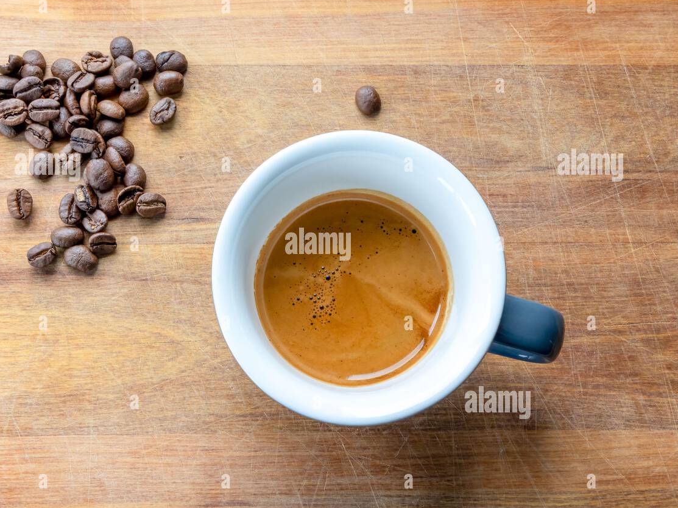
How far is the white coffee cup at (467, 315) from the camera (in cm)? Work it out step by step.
Endpoints: (357, 130), (357, 426)
Physical size ≈ 8.9 cm
Size in pixels = 426 − 130 = 296 px
Focal length ≈ 800 px
Distance = focal length × physical size / size in pixels = 800 × 8.9 / 296 = 24.1 cm
